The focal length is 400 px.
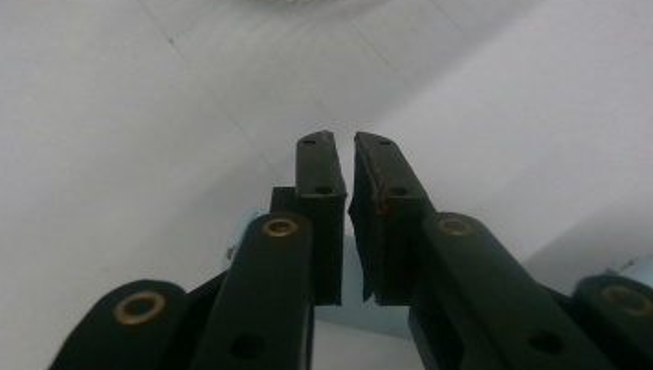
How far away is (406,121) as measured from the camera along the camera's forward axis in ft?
0.493

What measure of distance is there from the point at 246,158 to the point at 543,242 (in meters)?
0.112

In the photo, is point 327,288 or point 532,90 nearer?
point 327,288

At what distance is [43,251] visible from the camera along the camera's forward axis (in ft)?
0.490

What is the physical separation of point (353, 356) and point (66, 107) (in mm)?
147

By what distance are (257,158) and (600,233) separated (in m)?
0.127

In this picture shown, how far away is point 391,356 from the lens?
0.138 m

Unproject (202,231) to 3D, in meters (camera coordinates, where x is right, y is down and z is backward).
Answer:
(-0.046, 0.018, -0.148)

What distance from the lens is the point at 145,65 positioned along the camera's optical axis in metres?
0.159

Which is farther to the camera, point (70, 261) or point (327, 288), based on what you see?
point (70, 261)

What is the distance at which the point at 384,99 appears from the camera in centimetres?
15.2

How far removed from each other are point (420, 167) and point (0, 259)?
16.3 cm

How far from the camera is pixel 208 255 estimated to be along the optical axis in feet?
0.480

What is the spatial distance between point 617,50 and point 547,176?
0.056 meters

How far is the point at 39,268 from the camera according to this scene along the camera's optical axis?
0.149 m

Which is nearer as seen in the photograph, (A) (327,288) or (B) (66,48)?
(A) (327,288)

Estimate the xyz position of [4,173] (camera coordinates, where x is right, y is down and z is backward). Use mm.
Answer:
(-127, -5, -155)

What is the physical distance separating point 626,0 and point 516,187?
85 mm

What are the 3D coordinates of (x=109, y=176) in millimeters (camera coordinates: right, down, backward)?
(-84, -3, -153)

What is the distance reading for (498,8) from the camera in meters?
0.155

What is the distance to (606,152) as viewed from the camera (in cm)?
14.5
